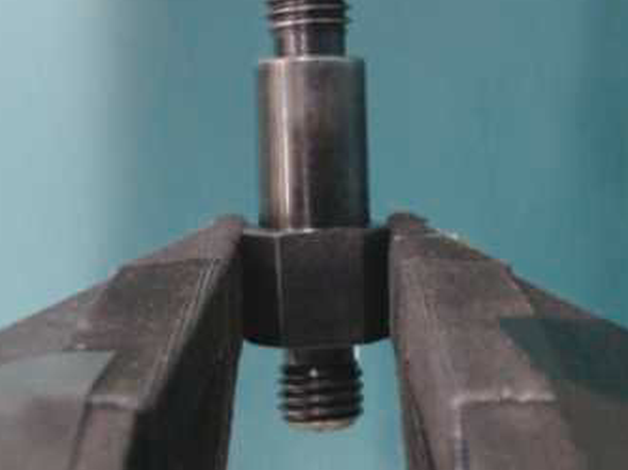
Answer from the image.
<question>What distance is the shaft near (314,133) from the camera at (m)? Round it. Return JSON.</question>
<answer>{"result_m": 0.15}</answer>
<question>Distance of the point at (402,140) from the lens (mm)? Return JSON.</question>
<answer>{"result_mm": 232}</answer>
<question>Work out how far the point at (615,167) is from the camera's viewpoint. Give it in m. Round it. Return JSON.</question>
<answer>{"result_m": 0.23}</answer>
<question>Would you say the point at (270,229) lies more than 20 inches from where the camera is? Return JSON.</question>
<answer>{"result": false}</answer>
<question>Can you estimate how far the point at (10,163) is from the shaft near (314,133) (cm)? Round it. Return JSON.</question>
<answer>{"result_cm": 9}</answer>
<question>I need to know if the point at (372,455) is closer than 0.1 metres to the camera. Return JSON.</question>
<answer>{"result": false}</answer>
